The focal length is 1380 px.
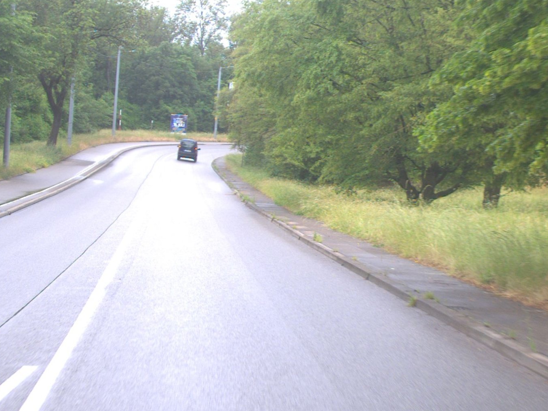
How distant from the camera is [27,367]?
11.1 metres

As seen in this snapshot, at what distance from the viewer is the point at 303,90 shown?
159 feet

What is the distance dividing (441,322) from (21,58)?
48494 mm

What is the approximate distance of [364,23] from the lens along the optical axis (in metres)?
46.7

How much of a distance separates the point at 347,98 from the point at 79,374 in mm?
35657

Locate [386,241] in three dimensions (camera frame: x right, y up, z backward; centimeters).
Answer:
(237, -75, -2926)

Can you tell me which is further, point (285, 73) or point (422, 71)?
point (285, 73)

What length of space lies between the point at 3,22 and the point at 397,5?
20.0 m

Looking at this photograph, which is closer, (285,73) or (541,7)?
(541,7)

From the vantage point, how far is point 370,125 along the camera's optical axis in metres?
53.4

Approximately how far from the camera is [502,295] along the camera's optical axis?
17.6 m

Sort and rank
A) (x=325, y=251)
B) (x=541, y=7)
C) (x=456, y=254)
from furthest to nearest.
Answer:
(x=325, y=251), (x=456, y=254), (x=541, y=7)

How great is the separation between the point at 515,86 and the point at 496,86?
0.72 ft

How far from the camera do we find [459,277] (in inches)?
803

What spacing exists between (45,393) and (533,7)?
855 cm

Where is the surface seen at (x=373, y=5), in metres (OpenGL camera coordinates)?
(3.31, 6.60, -46.04)

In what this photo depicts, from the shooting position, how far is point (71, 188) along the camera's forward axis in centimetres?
5711

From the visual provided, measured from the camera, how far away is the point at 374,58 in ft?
145

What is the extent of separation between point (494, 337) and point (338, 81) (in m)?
33.5

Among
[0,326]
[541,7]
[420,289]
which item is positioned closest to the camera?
[0,326]

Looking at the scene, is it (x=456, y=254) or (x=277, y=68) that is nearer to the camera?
(x=456, y=254)

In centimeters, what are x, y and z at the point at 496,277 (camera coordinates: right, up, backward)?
(308, -99, -1915)

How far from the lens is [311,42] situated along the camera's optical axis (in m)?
48.0
